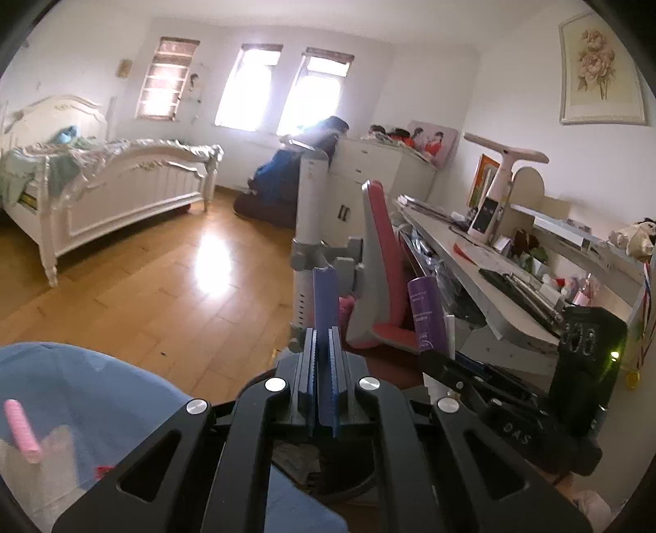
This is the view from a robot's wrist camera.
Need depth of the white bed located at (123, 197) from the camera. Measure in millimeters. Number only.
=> 1248
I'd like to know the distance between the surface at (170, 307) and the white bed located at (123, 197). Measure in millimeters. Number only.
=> 904
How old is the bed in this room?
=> The photo can't show how old the bed is.
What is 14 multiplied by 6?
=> 14 multiplied by 6 is 84.
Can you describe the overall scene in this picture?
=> This is a bright bedroom with pale walls, a wooden floor, a white bed and several windows. A cluttered desk and a red and white chair stand on the right, and black gripper parts fill the bottom of the view.
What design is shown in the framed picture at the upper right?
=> Flowers on a stem
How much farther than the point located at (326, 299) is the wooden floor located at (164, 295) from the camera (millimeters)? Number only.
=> 1012
